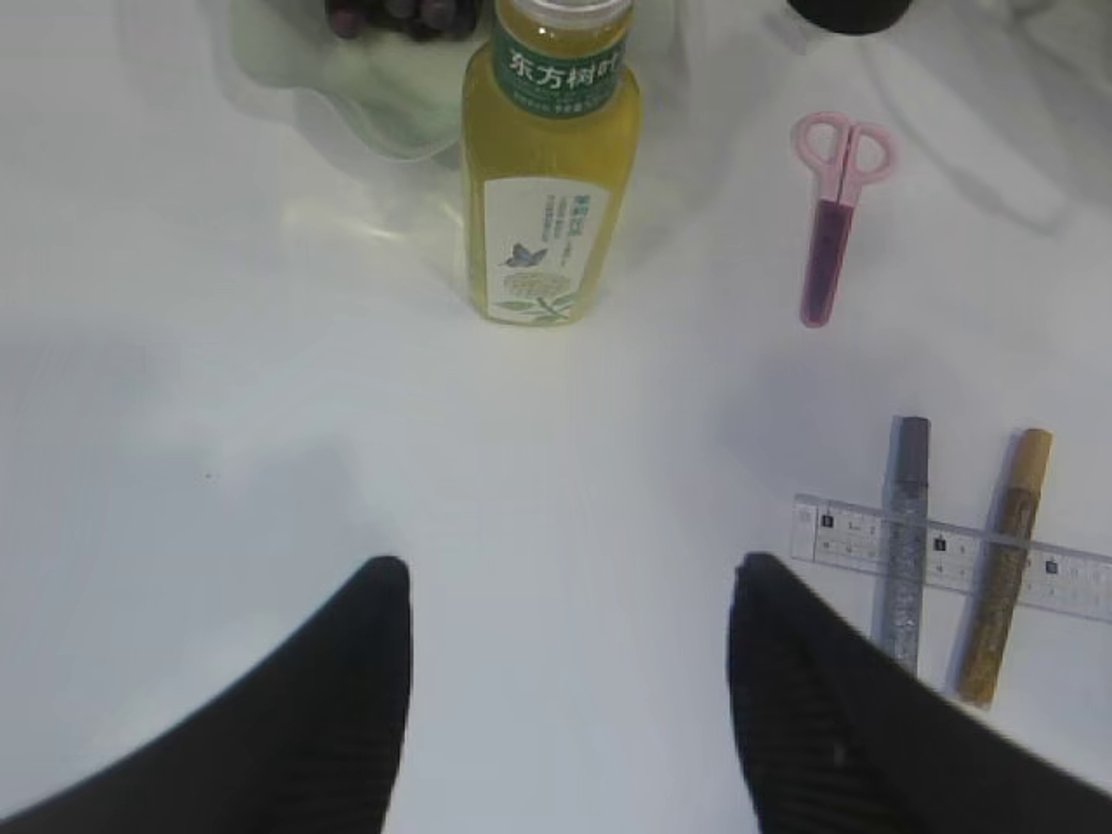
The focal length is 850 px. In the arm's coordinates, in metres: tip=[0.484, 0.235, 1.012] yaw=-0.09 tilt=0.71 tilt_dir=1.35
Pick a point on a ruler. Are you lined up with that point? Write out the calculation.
Ruler: at (836, 534)
Going straight down, the gripper lands at: (500, 662)
Offset right in the picture ≈ 0.149 m
Offset up in the picture ≈ 0.056 m
Picture right, in the arm's axes = (cos(yaw), sin(yaw)) = (cos(-0.09), sin(-0.09)) = (0.996, -0.090)
Picture up, in the arm's axes = (-sin(yaw), cos(yaw)) = (0.090, 0.996)
Move = offset right × picture right + offset up × picture up = 0.149 × (0.996, -0.090) + 0.056 × (0.090, 0.996) = (0.153, 0.042) m
New position = tip + move = (0.484, 0.235) + (0.153, 0.042) = (0.637, 0.277) m
Distance to move = √(0.153² + 0.042²) = 0.159 m
Lined up (within 0.02 m)? 0.159 ≥ 0.02, so no
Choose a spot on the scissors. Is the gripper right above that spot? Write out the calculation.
Scissors: at (843, 178)
Going straight down, the gripper lands at: (500, 662)
Offset right in the picture ≈ 0.172 m
Offset up in the picture ≈ 0.241 m
Picture right, in the arm's axes = (cos(yaw), sin(yaw)) = (cos(-0.09), sin(-0.09)) = (0.996, -0.090)
Picture up, in the arm's axes = (-sin(yaw), cos(yaw)) = (0.090, 0.996)
Move = offset right × picture right + offset up × picture up = 0.172 × (0.996, -0.090) + 0.241 × (0.090, 0.996) = (0.193, 0.225) m
New position = tip + move = (0.484, 0.235) + (0.193, 0.225) = (0.677, 0.460) m
Distance to move = √(0.193² + 0.225²) = 0.296 m
Lined up (within 0.02 m)? 0.296 ≥ 0.02, so no
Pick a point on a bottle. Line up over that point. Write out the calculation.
Bottle: at (549, 91)
Going straight down, the gripper lands at: (500, 662)
Offset right in the picture ≈ 0.005 m
Offset up in the picture ≈ 0.161 m
Picture right, in the arm's axes = (cos(yaw), sin(yaw)) = (cos(-0.09), sin(-0.09)) = (0.996, -0.090)
Picture up, in the arm's axes = (-sin(yaw), cos(yaw)) = (0.090, 0.996)
Move = offset right × picture right + offset up × picture up = 0.005 × (0.996, -0.090) + 0.161 × (0.090, 0.996) = (0.019, 0.160) m
New position = tip + move = (0.484, 0.235) + (0.019, 0.160) = (0.503, 0.395) m
Distance to move = √(0.019² + 0.160²) = 0.161 m
Lined up already (within 0.02 m)? 0.161 ≥ 0.02, so no
